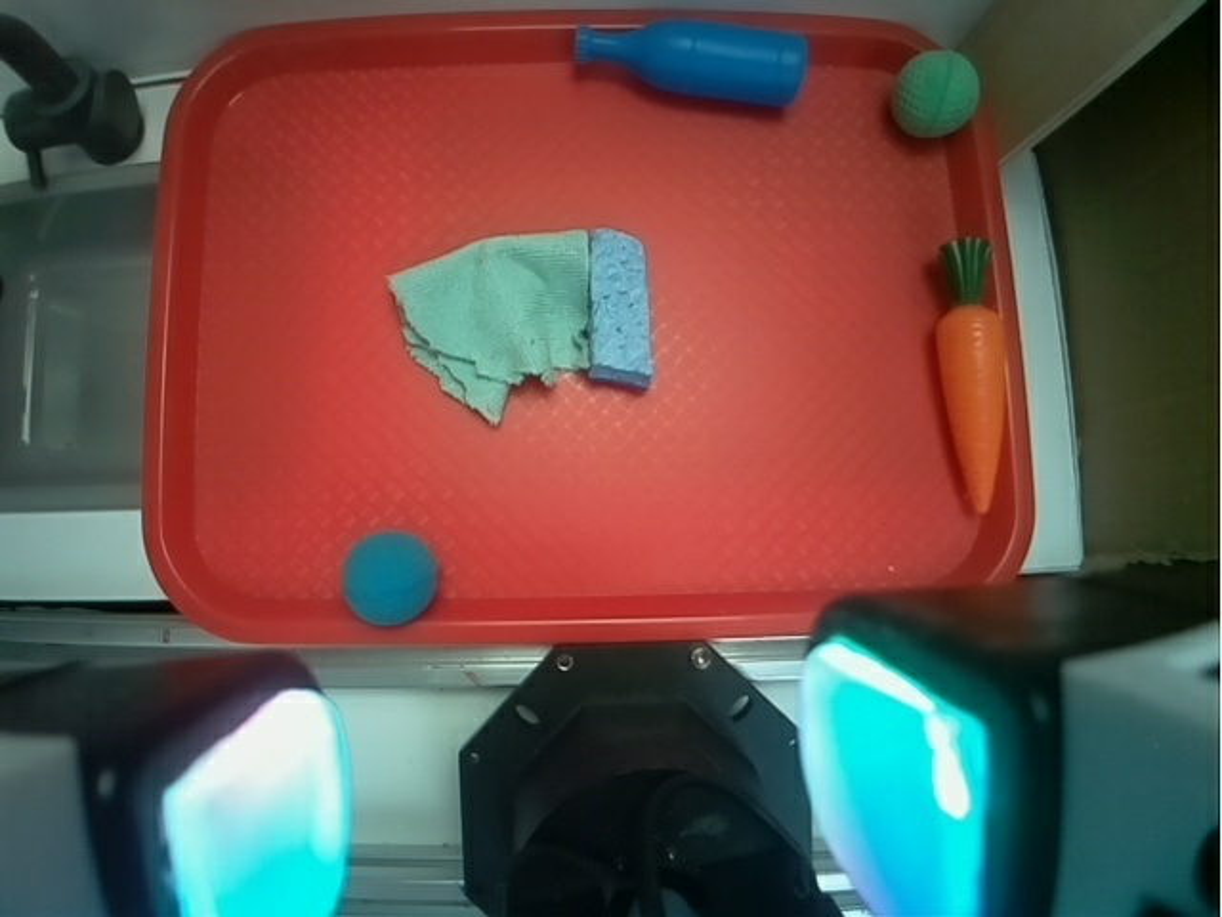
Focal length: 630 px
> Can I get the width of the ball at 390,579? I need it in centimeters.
4.2 centimetres
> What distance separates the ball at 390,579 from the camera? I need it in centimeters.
27.4 centimetres
